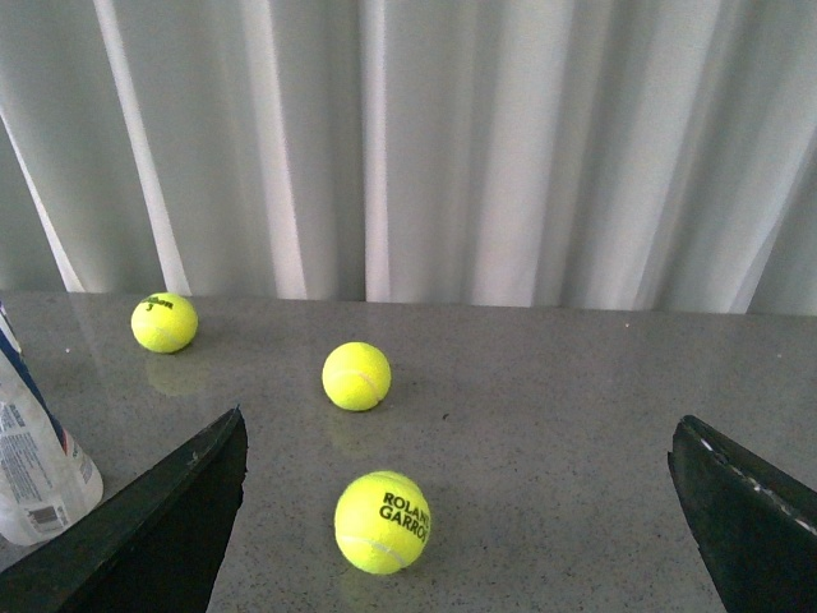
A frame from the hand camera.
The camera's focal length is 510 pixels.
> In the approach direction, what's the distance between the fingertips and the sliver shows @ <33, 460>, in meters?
0.162 m
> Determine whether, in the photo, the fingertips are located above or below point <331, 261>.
Below
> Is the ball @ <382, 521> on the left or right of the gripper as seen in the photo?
Left
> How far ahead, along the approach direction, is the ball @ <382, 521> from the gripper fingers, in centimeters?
14.1 cm
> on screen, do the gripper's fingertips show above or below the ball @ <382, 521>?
Above
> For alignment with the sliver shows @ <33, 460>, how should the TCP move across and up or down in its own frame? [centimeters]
Left 25.7 cm, then down 18.2 cm
